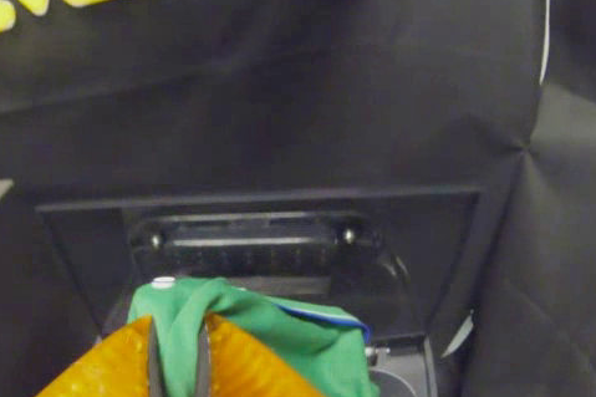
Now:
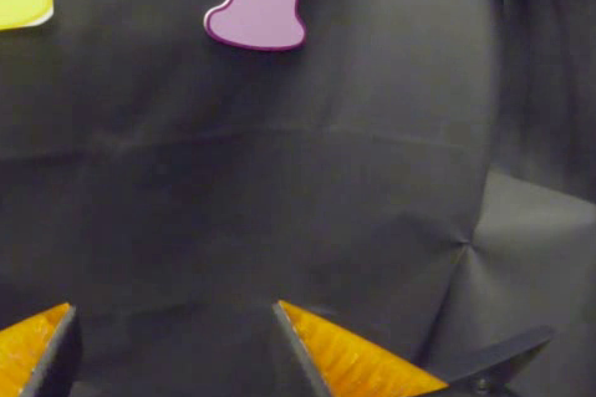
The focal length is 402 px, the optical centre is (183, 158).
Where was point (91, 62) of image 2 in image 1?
[195, 8]
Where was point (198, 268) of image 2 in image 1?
[301, 165]
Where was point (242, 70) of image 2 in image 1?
[315, 1]
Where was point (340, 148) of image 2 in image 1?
[406, 61]
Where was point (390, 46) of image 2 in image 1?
out of view
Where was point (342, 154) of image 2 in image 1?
[409, 66]
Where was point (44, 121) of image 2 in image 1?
[165, 57]
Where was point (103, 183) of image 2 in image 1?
[219, 100]
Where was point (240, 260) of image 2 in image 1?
[335, 157]
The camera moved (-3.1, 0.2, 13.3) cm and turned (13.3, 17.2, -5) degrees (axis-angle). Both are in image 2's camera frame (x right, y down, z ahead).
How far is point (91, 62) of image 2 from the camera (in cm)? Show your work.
Same point in image 1: (195, 8)
Lens distortion: too large to triangulate
Depth: about 45.5 cm
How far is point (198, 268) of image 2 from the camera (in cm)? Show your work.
Same point in image 1: (301, 165)
Lens distortion: too large to triangulate
Depth: about 55.5 cm
